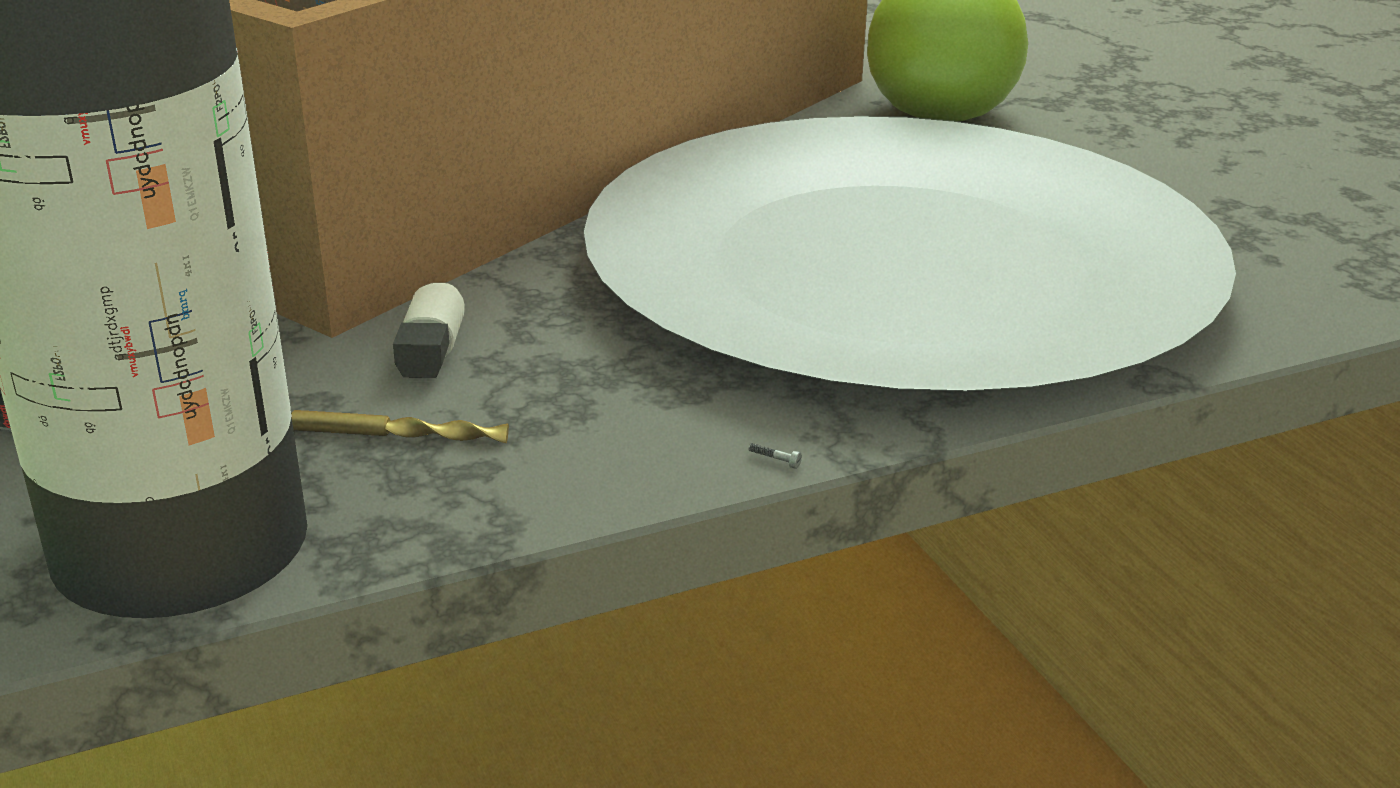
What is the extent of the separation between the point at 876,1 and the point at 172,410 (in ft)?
2.210

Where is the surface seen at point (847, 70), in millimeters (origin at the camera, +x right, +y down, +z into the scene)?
(80, -176, 819)

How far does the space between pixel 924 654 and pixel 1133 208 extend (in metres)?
1.053

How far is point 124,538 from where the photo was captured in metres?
0.416

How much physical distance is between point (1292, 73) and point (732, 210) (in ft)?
1.265

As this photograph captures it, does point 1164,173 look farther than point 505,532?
Yes

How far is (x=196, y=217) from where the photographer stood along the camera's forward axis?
1.256ft

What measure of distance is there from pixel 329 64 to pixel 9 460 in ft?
0.565

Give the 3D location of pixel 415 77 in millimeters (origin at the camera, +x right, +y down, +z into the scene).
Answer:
(-107, -119, 566)

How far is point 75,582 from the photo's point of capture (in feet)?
1.409

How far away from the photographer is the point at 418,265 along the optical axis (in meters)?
0.600

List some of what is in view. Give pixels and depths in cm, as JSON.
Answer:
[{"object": "plug", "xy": [428, 330], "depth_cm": 54.7}]

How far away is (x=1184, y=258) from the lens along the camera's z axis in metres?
0.611

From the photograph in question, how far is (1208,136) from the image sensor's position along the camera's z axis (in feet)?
2.520

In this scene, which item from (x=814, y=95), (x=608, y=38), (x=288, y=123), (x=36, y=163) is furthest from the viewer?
(x=814, y=95)

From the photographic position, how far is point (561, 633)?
166.6 cm

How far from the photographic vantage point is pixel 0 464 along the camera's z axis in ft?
1.631

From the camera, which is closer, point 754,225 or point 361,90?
point 361,90
